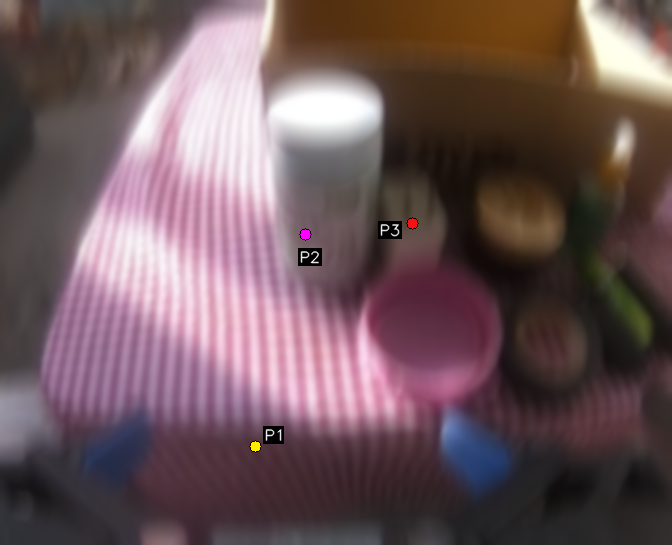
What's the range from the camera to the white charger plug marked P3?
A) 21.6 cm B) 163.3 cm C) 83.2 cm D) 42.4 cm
A
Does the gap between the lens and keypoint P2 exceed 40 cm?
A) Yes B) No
B
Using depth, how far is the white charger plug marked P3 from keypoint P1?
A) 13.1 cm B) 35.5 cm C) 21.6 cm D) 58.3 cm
A
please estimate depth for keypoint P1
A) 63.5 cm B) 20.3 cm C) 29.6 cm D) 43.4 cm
B
